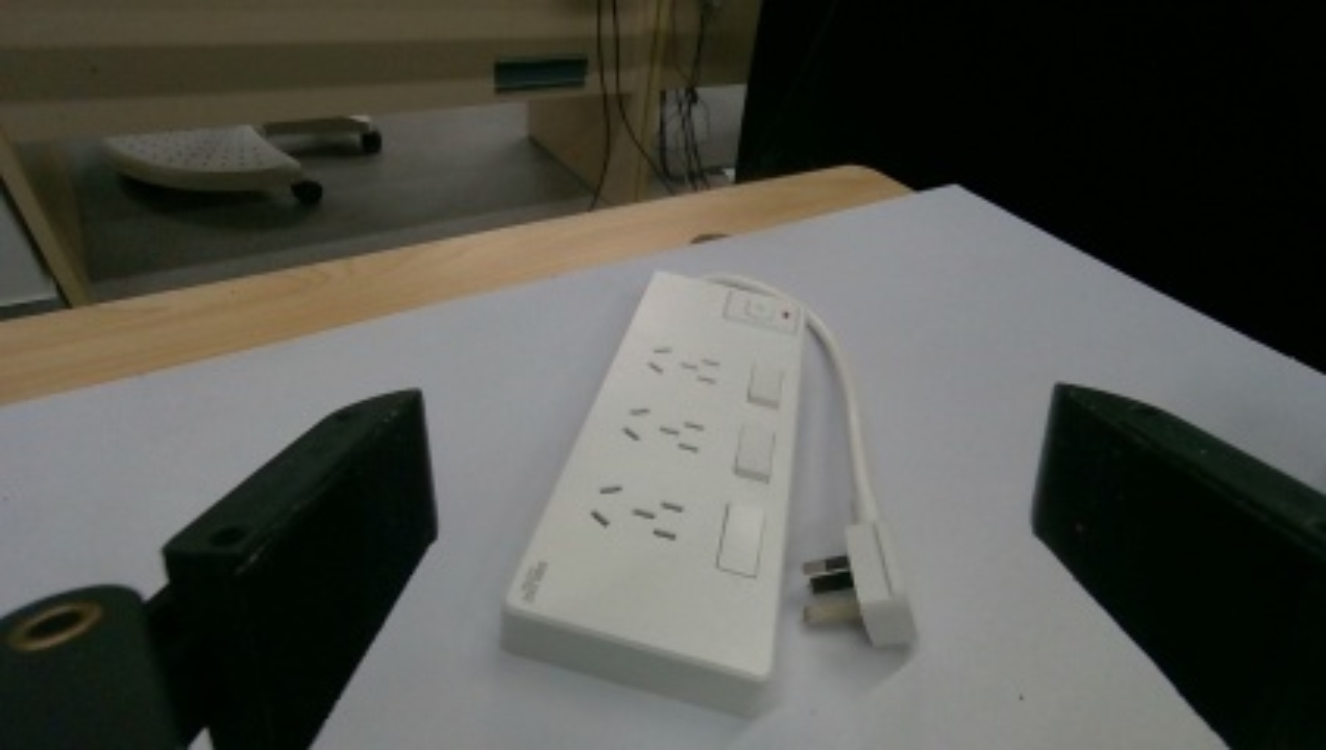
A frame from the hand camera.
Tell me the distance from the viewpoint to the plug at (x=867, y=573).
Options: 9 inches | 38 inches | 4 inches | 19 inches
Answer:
9 inches
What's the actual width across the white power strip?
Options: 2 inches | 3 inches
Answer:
3 inches
